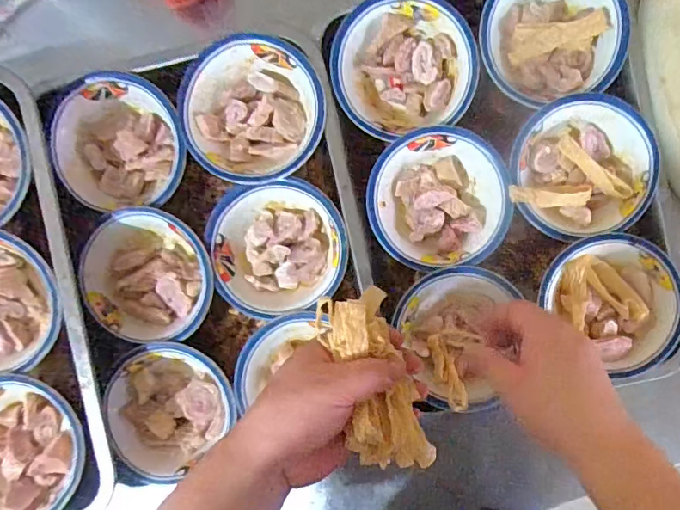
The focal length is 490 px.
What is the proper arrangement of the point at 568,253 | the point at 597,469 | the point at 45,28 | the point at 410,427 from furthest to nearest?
1. the point at 45,28
2. the point at 568,253
3. the point at 410,427
4. the point at 597,469

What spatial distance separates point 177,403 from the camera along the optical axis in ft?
1.625

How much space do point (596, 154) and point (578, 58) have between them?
0.087m

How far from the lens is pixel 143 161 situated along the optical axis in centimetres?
50.6

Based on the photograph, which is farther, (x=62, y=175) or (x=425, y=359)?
(x=62, y=175)

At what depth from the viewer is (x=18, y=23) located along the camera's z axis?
1.839 feet

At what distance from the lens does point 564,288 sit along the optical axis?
0.423 meters

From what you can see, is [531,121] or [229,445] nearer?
[229,445]

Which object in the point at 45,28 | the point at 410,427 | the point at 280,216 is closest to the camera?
the point at 410,427

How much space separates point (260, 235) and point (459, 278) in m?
0.190

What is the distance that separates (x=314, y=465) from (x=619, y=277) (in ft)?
0.994

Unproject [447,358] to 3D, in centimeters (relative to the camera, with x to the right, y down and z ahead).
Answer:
(10.0, 9.4, 43.7)

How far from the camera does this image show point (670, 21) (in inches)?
15.12

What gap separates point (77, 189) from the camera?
20.67 inches

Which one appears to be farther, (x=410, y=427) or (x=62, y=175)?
(x=62, y=175)

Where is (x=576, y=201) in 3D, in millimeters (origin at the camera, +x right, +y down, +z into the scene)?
(215, -49, 417)

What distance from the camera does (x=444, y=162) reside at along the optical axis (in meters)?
0.450

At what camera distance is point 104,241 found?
51.1 cm

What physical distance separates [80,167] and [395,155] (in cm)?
29.9

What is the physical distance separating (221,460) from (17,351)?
0.862ft

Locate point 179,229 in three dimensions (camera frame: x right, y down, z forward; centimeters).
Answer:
(-13.6, -2.2, 48.0)

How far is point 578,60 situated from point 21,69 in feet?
1.782

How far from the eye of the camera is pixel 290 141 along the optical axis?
47.9cm
